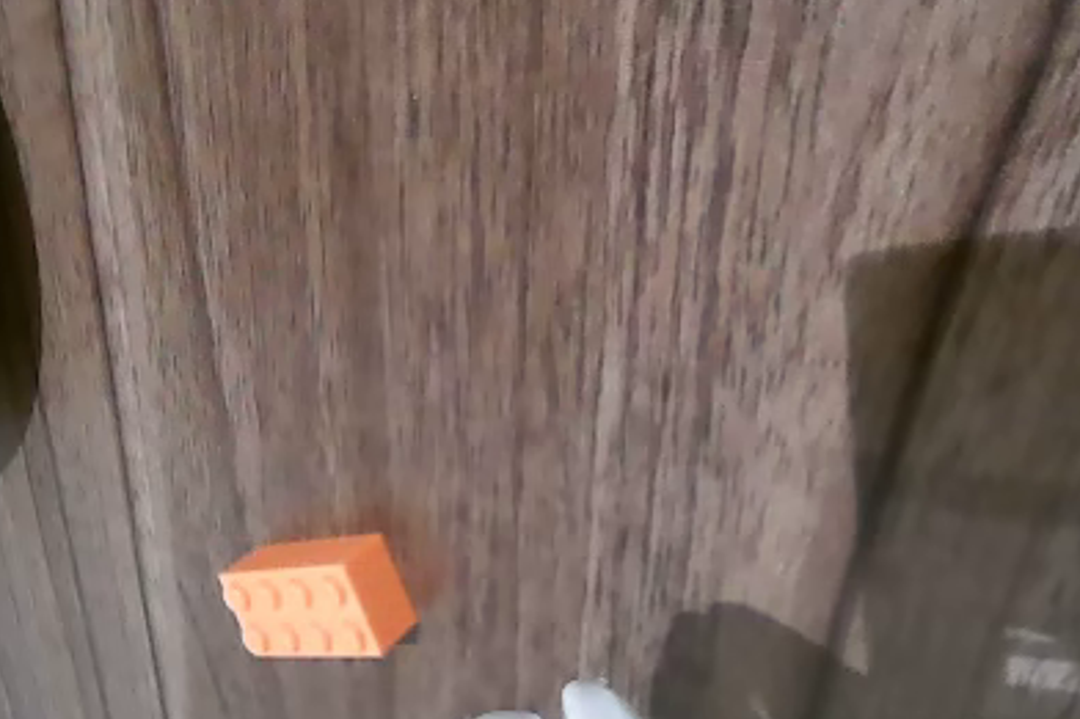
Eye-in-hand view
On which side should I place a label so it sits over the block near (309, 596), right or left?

left

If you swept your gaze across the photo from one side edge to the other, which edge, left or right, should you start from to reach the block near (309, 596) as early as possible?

left

